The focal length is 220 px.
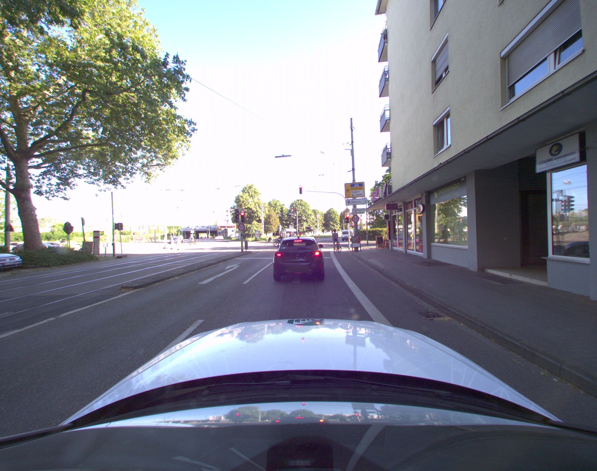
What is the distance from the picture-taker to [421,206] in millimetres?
10734

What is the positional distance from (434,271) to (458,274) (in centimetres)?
63

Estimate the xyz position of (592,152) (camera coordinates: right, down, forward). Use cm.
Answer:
(509, -142, 392)

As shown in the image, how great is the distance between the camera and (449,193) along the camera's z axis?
8.72 metres

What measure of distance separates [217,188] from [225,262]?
8136 mm

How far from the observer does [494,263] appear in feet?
22.9

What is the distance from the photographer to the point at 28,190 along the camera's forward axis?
14.5 meters

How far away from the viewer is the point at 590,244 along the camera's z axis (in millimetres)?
4008

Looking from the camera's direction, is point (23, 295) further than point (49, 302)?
Yes

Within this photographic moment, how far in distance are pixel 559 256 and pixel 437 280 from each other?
2.36 m

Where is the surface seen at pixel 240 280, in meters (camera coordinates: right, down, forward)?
(-2.08, 1.51, 7.47)

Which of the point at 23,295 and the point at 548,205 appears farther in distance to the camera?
the point at 23,295

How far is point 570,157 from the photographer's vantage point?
428cm

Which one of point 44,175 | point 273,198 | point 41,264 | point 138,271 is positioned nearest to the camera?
point 138,271

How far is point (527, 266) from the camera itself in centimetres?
676

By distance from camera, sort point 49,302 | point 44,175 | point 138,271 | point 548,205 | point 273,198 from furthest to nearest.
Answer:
point 273,198
point 44,175
point 138,271
point 49,302
point 548,205

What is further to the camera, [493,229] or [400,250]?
[400,250]

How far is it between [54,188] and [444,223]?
27.6 meters

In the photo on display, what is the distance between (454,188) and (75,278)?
14.8 meters

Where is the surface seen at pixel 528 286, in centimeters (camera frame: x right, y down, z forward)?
(504, 116, 498)

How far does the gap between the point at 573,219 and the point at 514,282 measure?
5.79 ft

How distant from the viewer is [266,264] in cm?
1142

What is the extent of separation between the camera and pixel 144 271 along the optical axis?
9.77m
